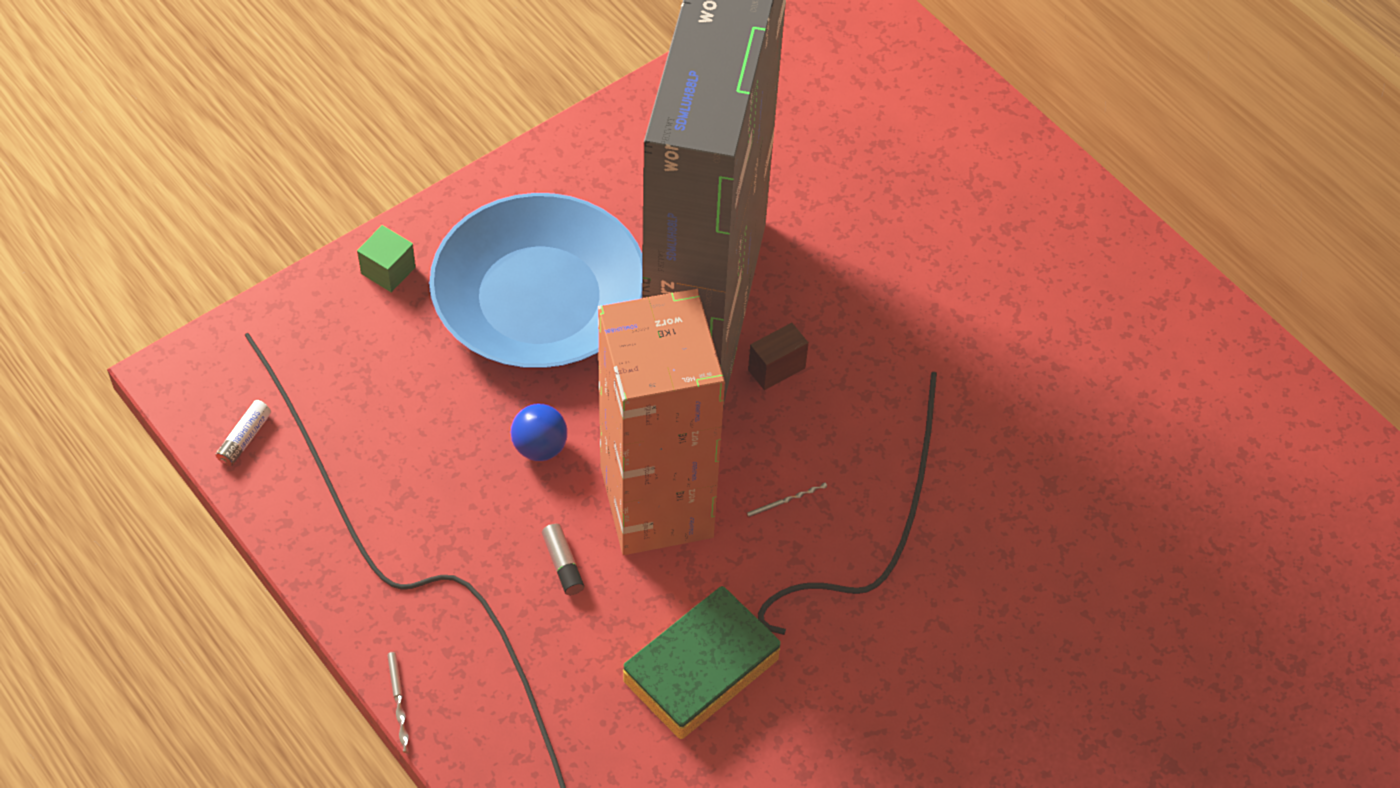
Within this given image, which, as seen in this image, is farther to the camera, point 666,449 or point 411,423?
point 411,423

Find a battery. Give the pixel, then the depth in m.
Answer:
(563, 559), 1.463 m

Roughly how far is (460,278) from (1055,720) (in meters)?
0.54

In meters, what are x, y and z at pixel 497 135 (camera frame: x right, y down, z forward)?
(-0.241, -0.308, 2.572)

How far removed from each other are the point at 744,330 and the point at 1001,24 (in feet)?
1.10

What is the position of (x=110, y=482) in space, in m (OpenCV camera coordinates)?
(-0.626, 0.094, 2.293)

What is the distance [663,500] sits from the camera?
4.700 ft

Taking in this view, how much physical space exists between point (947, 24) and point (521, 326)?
454 millimetres

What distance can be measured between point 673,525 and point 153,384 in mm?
395

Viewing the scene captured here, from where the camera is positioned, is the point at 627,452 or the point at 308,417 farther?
the point at 308,417

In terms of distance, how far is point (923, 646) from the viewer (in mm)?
1451

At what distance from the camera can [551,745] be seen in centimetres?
140.0

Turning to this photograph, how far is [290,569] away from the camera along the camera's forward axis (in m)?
1.47

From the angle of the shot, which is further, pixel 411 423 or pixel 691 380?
pixel 411 423

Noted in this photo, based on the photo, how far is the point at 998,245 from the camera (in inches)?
64.58

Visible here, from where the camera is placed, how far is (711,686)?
1403mm

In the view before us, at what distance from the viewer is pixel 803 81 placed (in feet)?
5.66

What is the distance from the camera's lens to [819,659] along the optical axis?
144.3 centimetres
